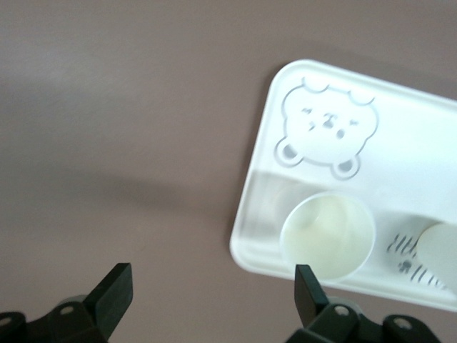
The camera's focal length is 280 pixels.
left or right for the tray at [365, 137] right
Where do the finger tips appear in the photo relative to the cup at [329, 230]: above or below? below
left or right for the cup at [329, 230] right
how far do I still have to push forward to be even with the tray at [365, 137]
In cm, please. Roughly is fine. 13 centimetres
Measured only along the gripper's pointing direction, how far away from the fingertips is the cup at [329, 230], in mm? 121 millimetres
